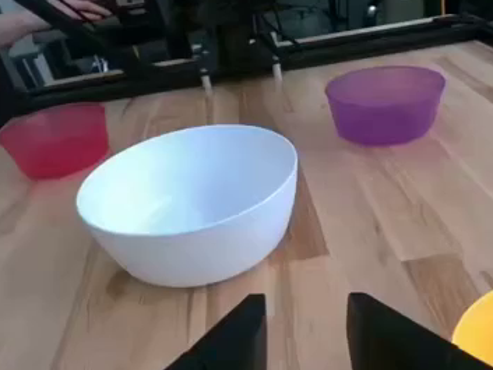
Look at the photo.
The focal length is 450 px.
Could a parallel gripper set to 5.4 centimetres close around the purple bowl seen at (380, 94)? No.
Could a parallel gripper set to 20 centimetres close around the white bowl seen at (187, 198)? Yes.
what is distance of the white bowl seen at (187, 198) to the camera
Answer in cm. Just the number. 38.6
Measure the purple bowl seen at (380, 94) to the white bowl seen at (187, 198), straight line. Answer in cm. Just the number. 24.3
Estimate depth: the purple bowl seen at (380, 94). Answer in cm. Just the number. 48.3
